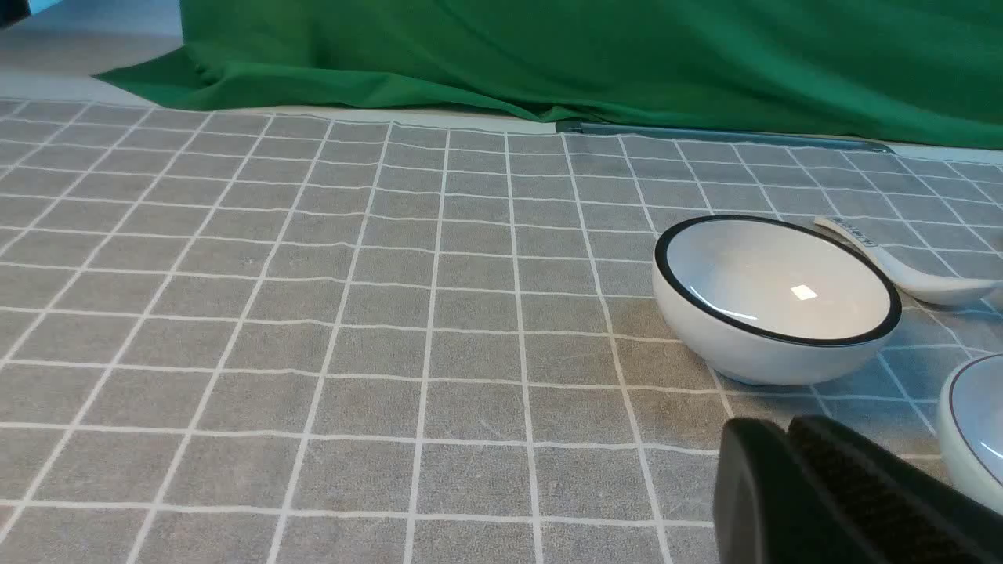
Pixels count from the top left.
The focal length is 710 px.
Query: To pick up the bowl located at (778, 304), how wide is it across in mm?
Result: 110 mm
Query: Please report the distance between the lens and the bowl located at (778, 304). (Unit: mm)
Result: 364 mm
